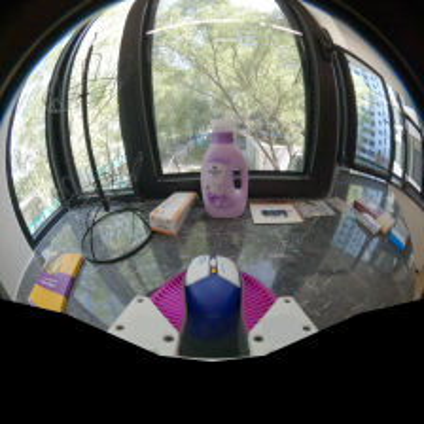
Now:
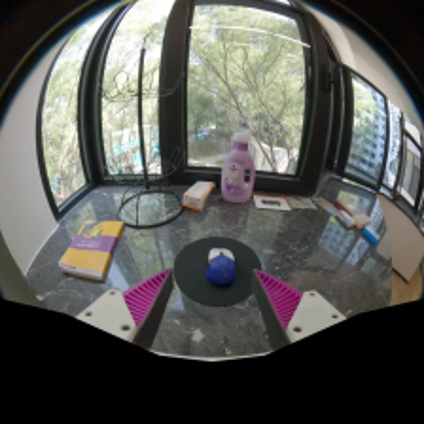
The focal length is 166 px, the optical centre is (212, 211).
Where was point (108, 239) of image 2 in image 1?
[64, 278]
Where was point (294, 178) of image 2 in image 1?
[302, 177]
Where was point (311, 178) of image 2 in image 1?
[323, 174]
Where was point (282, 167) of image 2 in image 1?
[284, 165]
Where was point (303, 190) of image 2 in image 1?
[314, 189]
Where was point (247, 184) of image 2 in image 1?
[238, 191]
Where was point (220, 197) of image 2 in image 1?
[204, 213]
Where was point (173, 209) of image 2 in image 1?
[138, 235]
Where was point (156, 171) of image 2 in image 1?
[127, 184]
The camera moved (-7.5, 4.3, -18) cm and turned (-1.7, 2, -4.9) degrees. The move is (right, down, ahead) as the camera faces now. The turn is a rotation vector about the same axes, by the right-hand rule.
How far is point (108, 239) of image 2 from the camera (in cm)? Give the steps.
In image 1: (64, 278)
Lens distortion: too large to triangulate
Depth ≈ 41.8 cm
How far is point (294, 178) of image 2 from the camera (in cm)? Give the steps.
In image 1: (302, 177)
Lens distortion: too large to triangulate
Depth ≈ 71.2 cm
